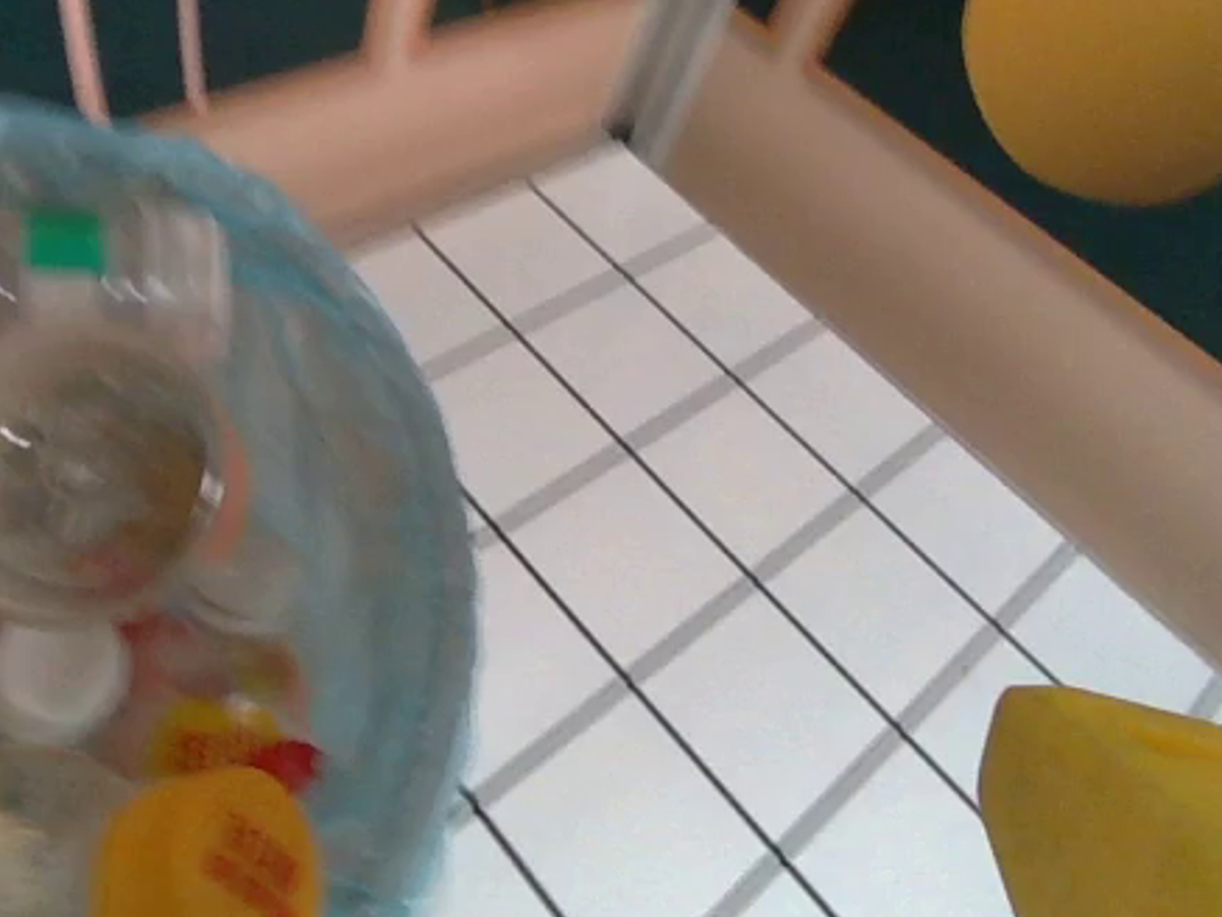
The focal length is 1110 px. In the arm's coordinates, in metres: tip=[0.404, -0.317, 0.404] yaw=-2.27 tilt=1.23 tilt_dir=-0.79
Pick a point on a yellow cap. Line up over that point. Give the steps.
Yellow cap: at (208, 882)
Spot straight below the gripper: below the image
Offset right in the image ≈ -0.020 m
Offset up in the image ≈ 0.010 m
Image right, in the arm's axes = (cos(yaw), sin(yaw)) = (cos(-2.27), sin(-2.27)) = (-0.644, -0.765)
Image up, in the arm's axes = (-sin(yaw), cos(yaw)) = (0.765, -0.644)
Move = offset right × image right + offset up × image up = -0.020 × (-0.644, -0.765) + 0.010 × (0.765, -0.644) = (0.021, 0.009) m
Goal = tip + move = (0.404, -0.317) + (0.021, 0.009) = (0.425, -0.308) m
Length of the move = √(0.021² + 0.009²) = 0.023 m
Already lined up (within 0.02 m)? 0.023 ≥ 0.02, so no
